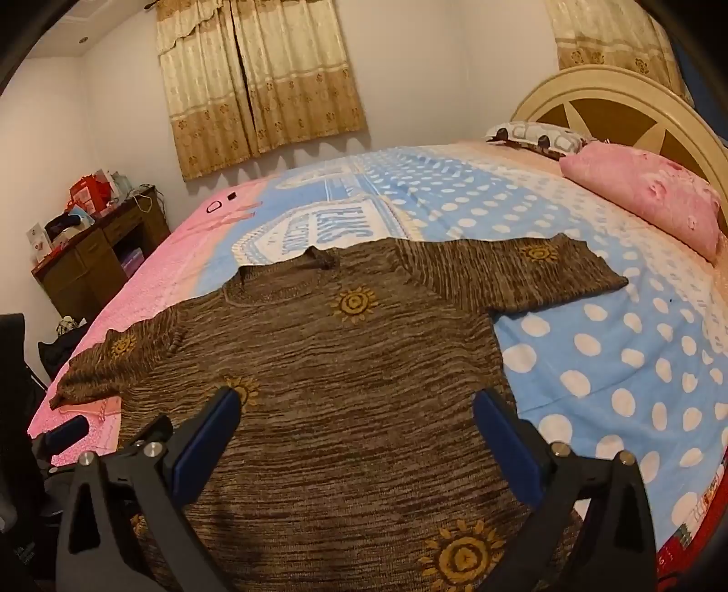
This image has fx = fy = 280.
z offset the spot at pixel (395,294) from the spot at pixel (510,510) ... 7 inches
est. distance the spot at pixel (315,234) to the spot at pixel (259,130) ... 68 inches
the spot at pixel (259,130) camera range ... 64 inches
